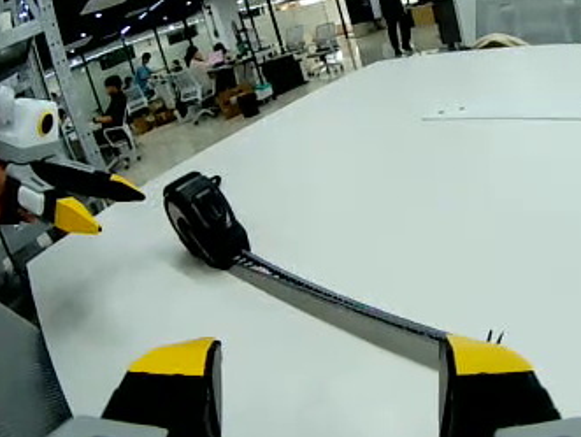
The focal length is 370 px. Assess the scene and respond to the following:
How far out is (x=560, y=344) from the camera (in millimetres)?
159

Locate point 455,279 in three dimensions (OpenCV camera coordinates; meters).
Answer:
(0.112, 0.045, 0.238)

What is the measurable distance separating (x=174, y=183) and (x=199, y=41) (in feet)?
18.930

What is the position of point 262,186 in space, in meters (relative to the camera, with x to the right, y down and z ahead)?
(-0.038, -0.042, 0.495)

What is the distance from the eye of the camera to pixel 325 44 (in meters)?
4.772

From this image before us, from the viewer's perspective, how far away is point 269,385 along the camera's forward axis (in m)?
0.217

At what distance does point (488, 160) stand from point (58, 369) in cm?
48.4

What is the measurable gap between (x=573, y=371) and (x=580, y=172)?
0.224 meters

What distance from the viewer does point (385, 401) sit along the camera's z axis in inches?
7.13

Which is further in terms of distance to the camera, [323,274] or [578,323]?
[323,274]

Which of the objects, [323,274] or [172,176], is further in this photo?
[172,176]

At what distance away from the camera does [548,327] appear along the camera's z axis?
0.172 metres

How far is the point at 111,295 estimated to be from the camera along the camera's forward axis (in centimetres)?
36.8

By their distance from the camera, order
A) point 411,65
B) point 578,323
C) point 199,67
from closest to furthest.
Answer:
1. point 578,323
2. point 411,65
3. point 199,67

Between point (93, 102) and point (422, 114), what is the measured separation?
5740mm

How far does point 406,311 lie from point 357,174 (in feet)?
0.767

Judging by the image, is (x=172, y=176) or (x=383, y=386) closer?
(x=383, y=386)

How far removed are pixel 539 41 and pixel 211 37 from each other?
5269 millimetres

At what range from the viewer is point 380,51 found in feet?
14.572

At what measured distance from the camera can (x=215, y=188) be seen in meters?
0.345

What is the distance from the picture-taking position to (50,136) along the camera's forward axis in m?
0.346

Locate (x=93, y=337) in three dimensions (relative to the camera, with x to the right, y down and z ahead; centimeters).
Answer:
(-18.9, 11.9, 31.0)

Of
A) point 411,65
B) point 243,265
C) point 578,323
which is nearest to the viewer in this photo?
point 578,323
